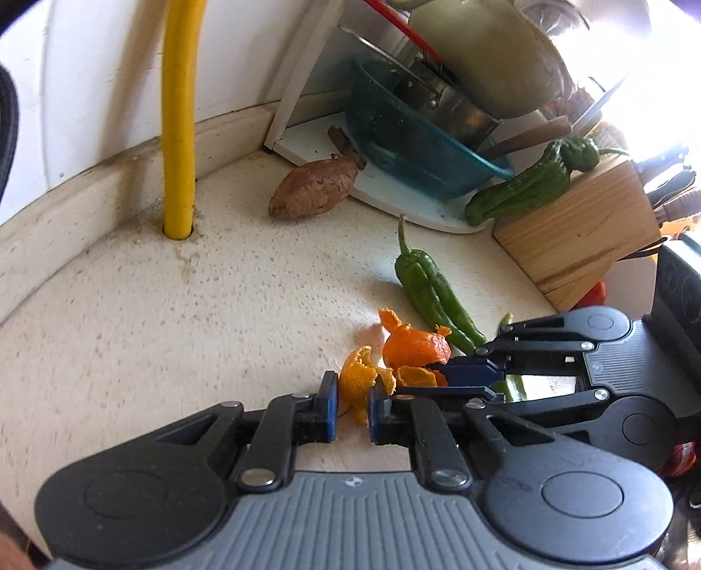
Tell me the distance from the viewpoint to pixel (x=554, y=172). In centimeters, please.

30.6

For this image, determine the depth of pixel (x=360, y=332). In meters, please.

0.211

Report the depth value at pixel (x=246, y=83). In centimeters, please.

19.0

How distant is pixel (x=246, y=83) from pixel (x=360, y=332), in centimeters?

19.8

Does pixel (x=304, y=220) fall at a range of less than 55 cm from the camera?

yes

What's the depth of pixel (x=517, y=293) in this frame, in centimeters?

36.1

